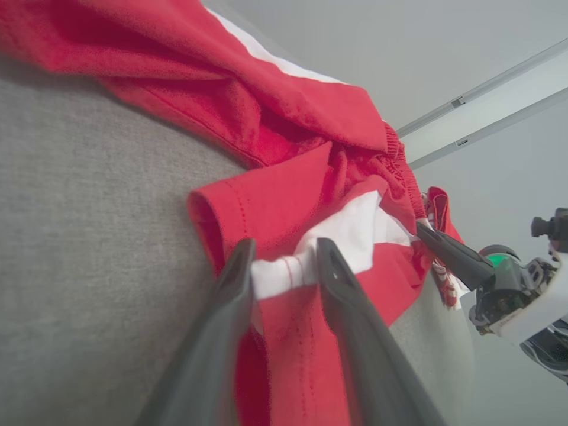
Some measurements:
Taking depth into account, what's the distance between point (131, 140) and point (52, 135)? A rough figure will do.
Answer:
Approximately 0.03 m.
Between point (487, 168) and point (43, 128), which is further from where the shot was taken?
Answer:
Point (487, 168).
Measure the straight-line distance from point (446, 83) to point (487, 168). A rough figure will do.
Answer:
Approximately 0.29 m.
What's the depth to point (271, 22)? A rough figure will do.
Answer:
Approximately 0.60 m.
Is point (13, 213) or point (446, 83) the nearer one?
Answer:
Point (13, 213).
Quick one: depth of point (52, 135)? A rough figure will do.
Answer:
Approximately 0.10 m.
Tell me how far it is between point (271, 22) and point (13, 213). A rough figure will do.
Answer:
Approximately 0.65 m.
